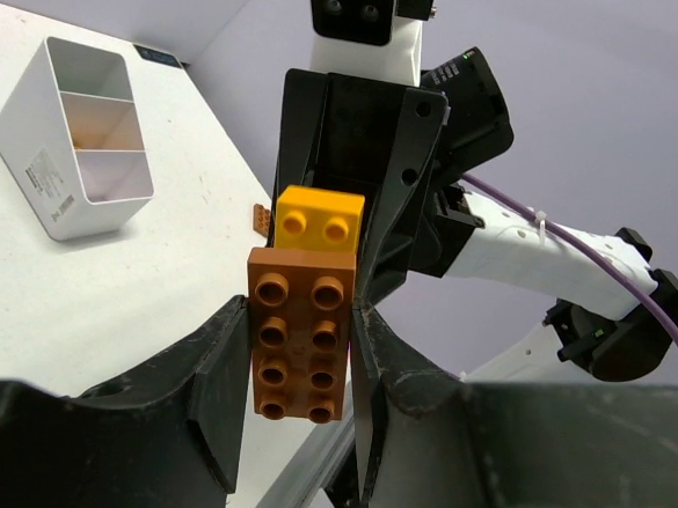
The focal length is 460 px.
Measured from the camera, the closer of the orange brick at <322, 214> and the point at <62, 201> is the orange brick at <322, 214>.
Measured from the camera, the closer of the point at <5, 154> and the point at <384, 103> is the point at <384, 103>.
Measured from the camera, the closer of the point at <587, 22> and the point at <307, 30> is the point at <587, 22>.
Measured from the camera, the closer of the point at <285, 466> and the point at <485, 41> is the point at <285, 466>.
